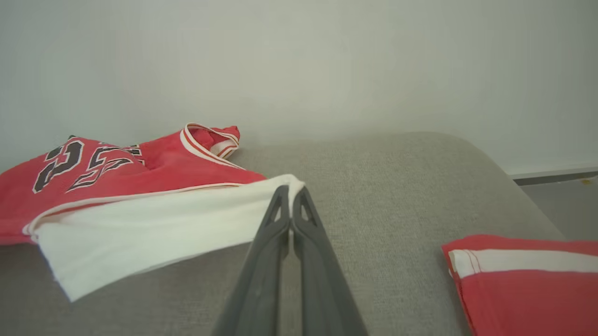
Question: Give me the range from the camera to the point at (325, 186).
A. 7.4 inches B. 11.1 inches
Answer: B.

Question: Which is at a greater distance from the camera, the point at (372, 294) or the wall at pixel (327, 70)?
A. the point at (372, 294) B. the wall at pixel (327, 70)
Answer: B.

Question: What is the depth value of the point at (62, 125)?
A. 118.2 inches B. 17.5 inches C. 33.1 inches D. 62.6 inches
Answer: B.

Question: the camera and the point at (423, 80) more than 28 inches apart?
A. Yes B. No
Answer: B.

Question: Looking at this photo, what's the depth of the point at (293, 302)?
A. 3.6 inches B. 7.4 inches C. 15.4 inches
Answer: B.

